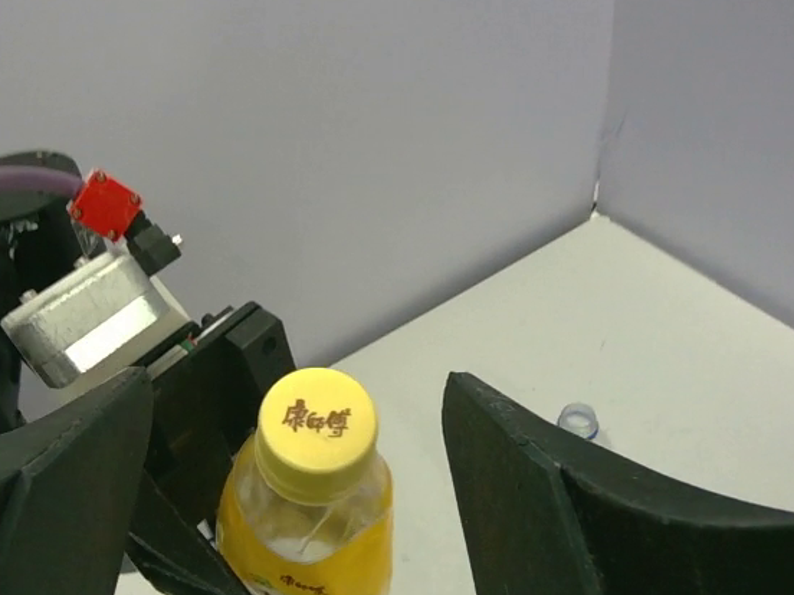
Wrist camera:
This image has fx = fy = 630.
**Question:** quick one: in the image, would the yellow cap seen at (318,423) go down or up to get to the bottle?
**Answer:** Down.

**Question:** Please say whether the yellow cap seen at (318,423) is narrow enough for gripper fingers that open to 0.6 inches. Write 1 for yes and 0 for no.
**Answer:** 0

